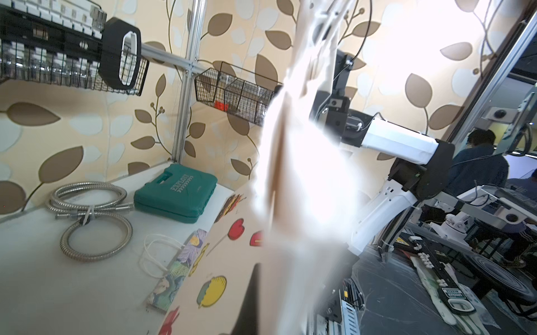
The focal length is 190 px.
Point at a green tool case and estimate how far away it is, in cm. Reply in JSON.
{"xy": [177, 194], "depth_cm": 59.0}
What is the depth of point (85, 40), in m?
0.33
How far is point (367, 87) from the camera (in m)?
0.67
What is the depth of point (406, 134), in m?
0.37
